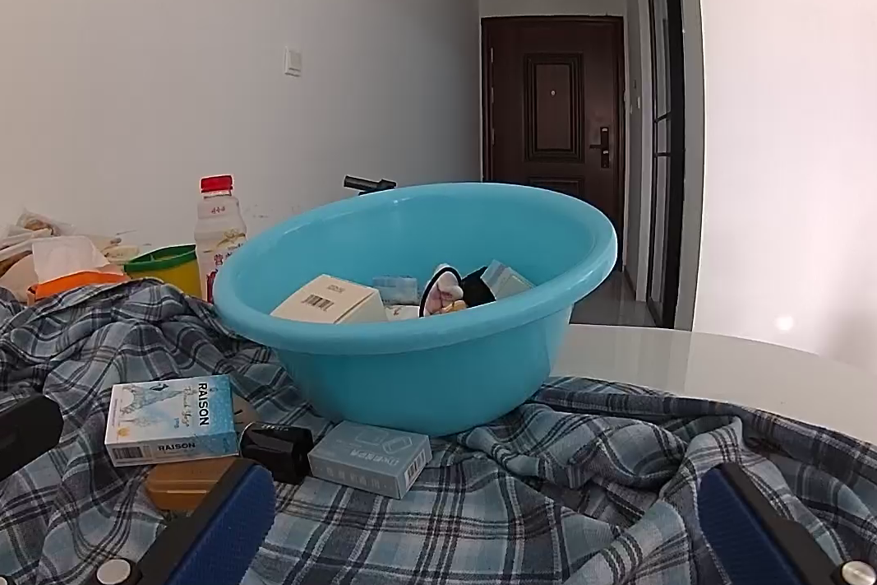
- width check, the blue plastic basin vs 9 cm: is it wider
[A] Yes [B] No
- A
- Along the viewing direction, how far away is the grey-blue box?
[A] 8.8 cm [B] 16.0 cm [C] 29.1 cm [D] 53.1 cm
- C
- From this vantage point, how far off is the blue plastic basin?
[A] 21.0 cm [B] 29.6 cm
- B
